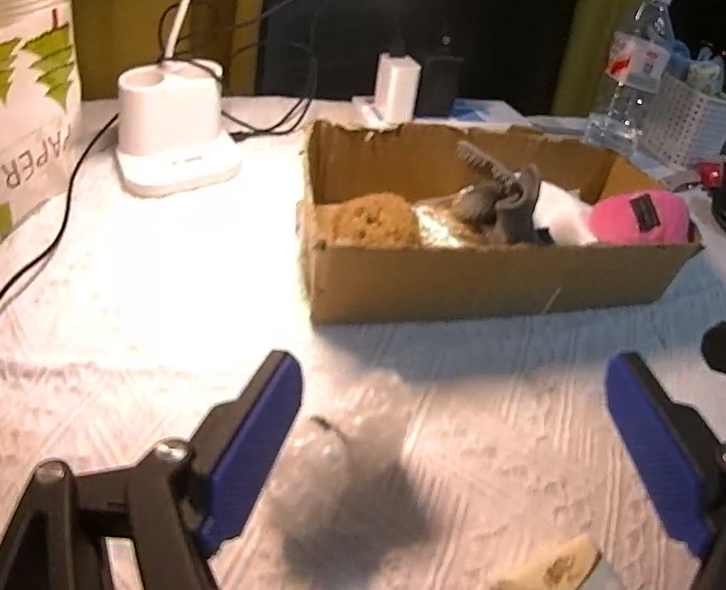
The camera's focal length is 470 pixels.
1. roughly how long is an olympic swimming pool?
an olympic swimming pool is 50 metres long.
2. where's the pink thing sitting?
in the open box
3. Based on this photo, what's the distance between the cardboard box at (498, 270) and the spot at pixel (79, 437)?
about 23.3 cm
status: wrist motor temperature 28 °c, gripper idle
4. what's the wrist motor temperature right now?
the wrist motor is at 28 °c.
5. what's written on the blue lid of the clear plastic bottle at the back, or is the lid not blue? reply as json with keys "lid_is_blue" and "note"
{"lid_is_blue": false, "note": "the lid looks white, and no writing can be made out on it"}
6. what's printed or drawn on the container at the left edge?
it has green tree shapes and the word "paper" showing upside down.
